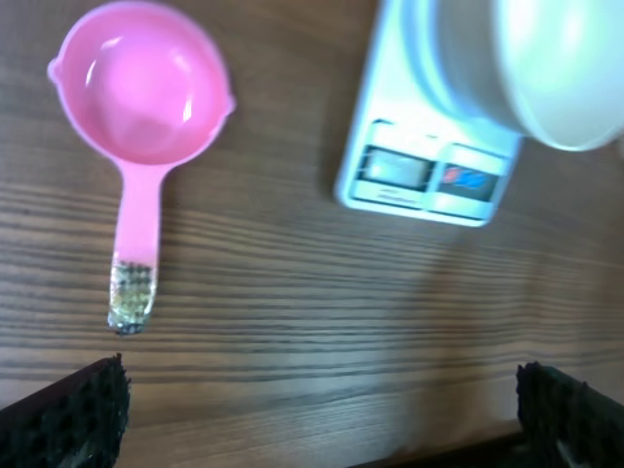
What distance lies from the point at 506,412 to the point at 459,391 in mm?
103

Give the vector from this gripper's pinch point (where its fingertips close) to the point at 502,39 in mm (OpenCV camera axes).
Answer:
(86, -126, 99)

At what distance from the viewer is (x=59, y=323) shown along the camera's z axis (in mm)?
242

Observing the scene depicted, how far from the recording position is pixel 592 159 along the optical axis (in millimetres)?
424

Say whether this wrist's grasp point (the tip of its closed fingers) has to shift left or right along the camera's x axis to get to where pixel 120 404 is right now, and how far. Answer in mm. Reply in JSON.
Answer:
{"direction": "left", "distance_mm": 46}

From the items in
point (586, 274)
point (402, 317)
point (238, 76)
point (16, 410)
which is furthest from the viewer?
point (586, 274)

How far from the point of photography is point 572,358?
51.7cm

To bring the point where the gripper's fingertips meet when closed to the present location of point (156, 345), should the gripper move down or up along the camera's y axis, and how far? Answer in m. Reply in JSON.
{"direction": "down", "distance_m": 0.036}

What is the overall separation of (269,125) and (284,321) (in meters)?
0.139

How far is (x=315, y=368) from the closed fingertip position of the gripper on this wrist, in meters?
0.249

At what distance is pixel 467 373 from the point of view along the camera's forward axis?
1.394 ft

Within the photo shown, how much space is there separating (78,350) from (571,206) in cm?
45.7

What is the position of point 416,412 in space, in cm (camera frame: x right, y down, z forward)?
(10.2, 17.4, 40.5)

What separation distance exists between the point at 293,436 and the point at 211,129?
25.3 cm

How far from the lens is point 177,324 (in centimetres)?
27.3

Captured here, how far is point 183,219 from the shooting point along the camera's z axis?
257 millimetres

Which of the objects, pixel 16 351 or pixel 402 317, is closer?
pixel 16 351

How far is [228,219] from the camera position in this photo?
10.59 inches

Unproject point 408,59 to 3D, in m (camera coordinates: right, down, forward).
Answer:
(0.063, -0.113, 0.268)

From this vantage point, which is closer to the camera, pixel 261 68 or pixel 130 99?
pixel 130 99

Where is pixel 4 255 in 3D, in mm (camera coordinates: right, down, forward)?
(-157, 11, 222)

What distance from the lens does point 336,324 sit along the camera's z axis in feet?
1.085

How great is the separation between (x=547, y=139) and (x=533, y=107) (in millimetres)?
78

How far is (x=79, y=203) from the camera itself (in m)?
0.230

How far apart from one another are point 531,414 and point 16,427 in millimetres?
101

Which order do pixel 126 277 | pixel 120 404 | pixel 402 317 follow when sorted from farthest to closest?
pixel 402 317 > pixel 126 277 > pixel 120 404

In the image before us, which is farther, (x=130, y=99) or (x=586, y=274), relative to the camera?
(x=586, y=274)
